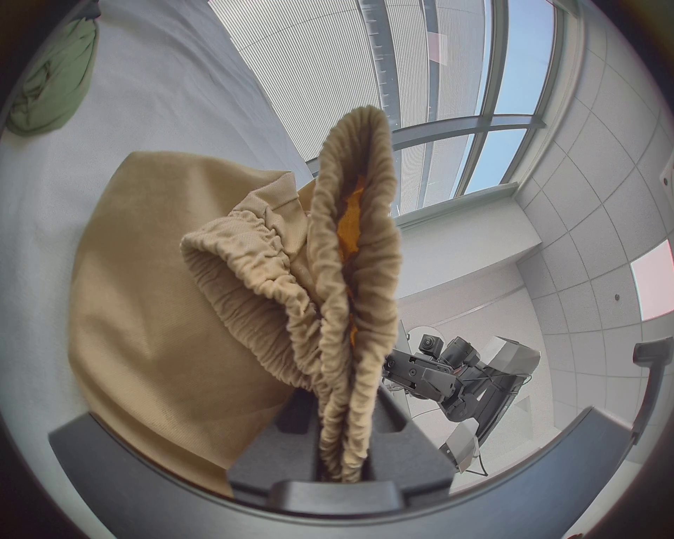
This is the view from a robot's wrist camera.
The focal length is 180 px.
depth to the spot at <441, 261>: 1.94 m
the spot at <453, 202> distance from the spot at <431, 320>: 1.64 m
closer to camera (the spot at <496, 303> vs the spot at <294, 165>): the spot at <294, 165>
3D distance between the spot at <294, 165> and the spot at <440, 317>: 2.64 m
